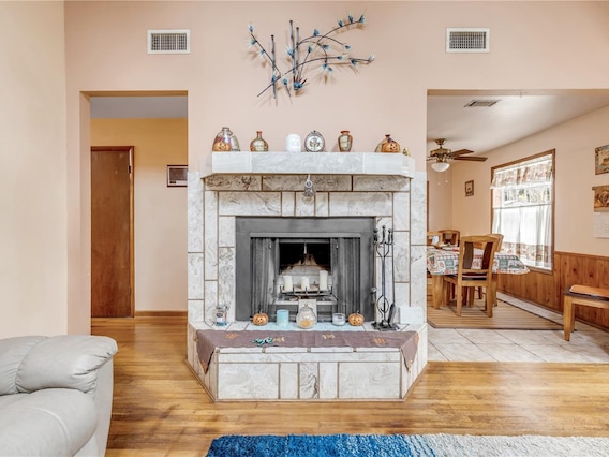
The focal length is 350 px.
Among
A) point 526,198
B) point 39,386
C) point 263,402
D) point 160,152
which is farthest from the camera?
point 526,198

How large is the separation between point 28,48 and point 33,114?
424mm

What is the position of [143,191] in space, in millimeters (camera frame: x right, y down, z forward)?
(-1871, -428, 4006)

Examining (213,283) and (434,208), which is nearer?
(213,283)

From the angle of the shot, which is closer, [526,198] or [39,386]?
[39,386]

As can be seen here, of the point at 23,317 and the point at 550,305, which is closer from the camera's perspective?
the point at 23,317

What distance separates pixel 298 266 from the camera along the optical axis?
2884 mm

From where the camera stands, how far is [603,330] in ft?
12.2

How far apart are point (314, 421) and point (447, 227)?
6606 millimetres

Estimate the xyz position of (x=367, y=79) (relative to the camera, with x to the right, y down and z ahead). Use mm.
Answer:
(479, -1134, 2668)

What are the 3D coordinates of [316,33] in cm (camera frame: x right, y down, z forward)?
(9, -145, 260)

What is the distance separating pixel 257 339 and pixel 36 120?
213cm

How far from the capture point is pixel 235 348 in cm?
218

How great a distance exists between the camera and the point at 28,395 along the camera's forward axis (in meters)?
1.26

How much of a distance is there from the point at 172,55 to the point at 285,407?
2639 millimetres

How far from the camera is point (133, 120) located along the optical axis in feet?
13.1

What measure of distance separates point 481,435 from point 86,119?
3.45 metres

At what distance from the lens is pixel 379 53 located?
2.66m

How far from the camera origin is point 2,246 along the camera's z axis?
6.69 feet

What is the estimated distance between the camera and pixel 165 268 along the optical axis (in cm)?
401

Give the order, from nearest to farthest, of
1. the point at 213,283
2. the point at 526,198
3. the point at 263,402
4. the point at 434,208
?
1. the point at 263,402
2. the point at 213,283
3. the point at 526,198
4. the point at 434,208

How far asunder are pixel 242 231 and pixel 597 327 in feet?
13.0

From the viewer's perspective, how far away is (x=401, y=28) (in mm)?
2670
